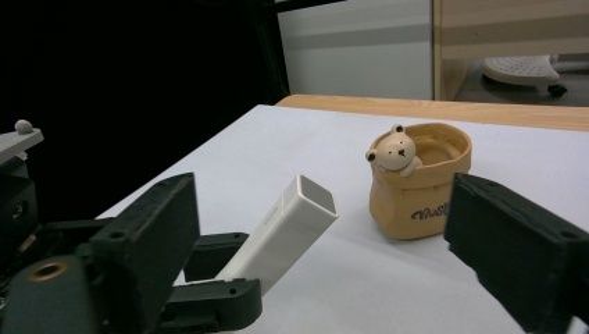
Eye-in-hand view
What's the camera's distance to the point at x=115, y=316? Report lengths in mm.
Approx. 61 mm
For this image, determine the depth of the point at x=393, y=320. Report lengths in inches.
Approx. 8.4 in
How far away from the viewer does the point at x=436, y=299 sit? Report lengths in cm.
Approx. 21.7 cm
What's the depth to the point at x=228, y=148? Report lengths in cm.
Approx. 50.2 cm
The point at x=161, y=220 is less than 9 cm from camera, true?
Yes
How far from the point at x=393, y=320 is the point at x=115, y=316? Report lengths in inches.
Approx. 8.0 in
